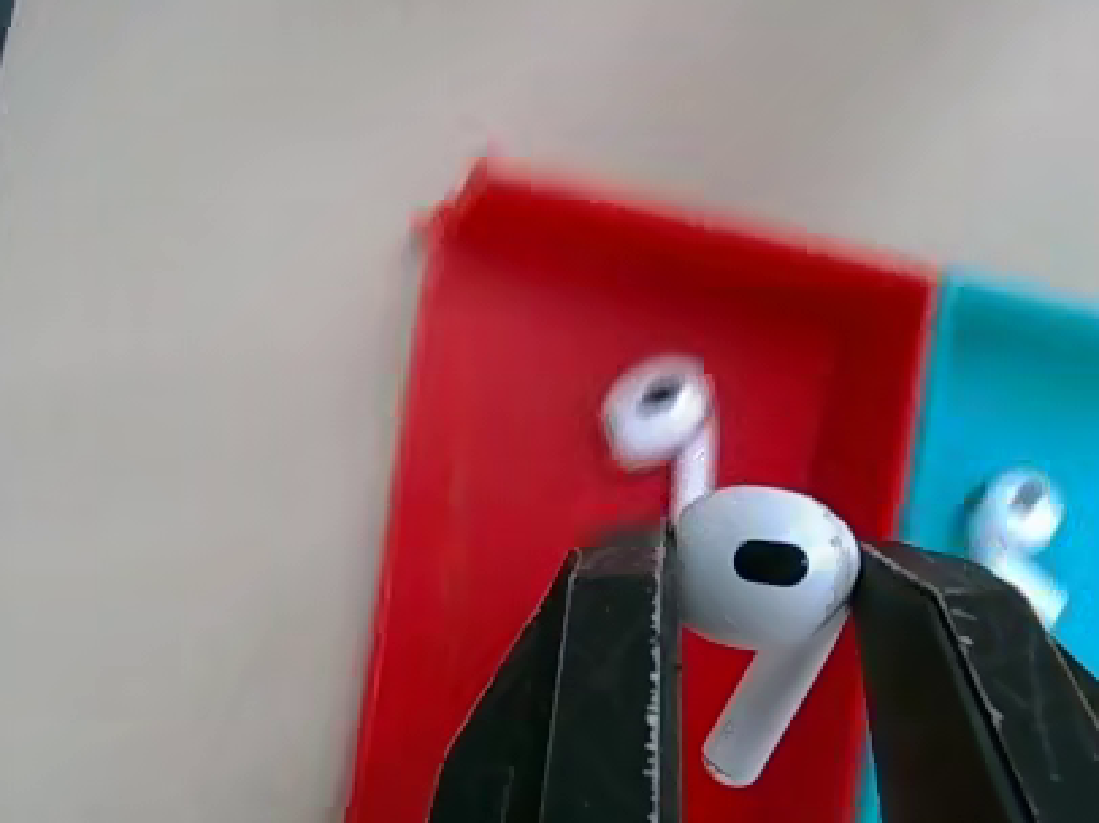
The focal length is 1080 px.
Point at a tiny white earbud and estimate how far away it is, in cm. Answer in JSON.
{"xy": [659, 410], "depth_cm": 17.1}
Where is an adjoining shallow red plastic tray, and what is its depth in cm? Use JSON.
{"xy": [556, 285], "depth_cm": 17.1}
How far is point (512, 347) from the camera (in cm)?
17.0
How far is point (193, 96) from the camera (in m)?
0.156
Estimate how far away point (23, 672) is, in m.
0.153
